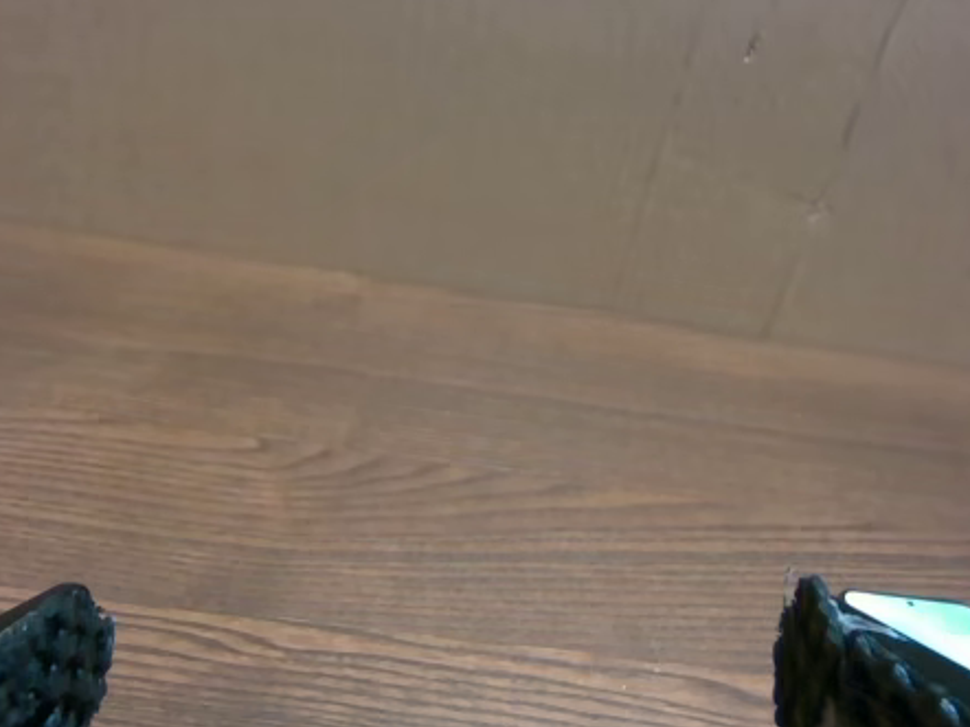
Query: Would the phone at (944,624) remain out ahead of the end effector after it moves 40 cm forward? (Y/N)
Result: N
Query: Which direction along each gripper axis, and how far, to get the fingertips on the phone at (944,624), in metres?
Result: right by 0.242 m, down by 0.192 m and forward by 0.187 m
